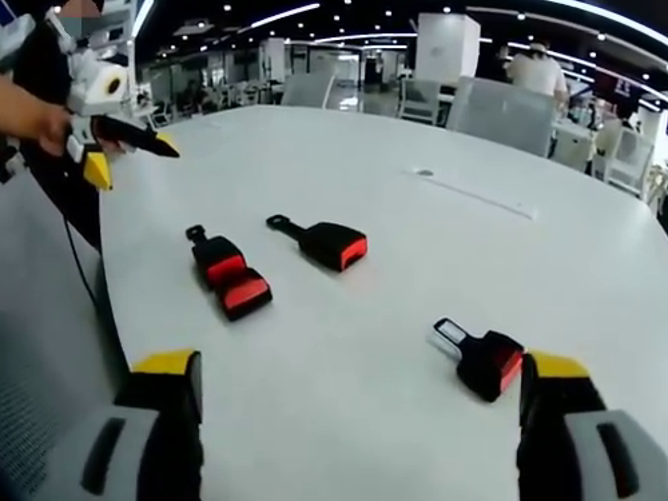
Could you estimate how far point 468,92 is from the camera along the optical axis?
94.6 centimetres

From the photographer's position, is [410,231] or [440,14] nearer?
[410,231]

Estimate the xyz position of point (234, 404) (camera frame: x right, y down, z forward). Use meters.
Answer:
(-0.077, 0.118, 0.183)

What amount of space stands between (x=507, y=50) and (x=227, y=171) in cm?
650.7

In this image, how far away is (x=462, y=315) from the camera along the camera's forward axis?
0.252 m

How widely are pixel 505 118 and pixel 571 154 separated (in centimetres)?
196.0

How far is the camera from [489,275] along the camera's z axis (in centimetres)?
29.9

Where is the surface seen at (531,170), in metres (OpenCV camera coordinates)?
(0.576, -0.227, 0.653)

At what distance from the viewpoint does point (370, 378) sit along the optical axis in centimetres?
20.5

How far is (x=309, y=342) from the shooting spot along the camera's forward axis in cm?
23.5

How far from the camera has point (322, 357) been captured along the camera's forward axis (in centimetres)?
22.2

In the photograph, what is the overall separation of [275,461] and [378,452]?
0.070 m

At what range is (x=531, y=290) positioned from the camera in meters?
0.271

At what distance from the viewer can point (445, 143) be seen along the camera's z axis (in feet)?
2.686

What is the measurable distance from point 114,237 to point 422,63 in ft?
18.032

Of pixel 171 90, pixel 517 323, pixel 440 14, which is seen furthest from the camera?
pixel 171 90

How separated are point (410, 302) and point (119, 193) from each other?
674 mm

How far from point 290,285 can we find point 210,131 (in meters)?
1.014

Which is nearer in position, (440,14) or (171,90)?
(440,14)

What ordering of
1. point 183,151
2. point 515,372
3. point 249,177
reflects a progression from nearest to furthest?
1. point 515,372
2. point 249,177
3. point 183,151

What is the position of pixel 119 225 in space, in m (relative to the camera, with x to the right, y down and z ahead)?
(-0.391, -0.038, 0.402)

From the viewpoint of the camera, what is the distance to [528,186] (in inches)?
21.37

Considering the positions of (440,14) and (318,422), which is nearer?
(318,422)
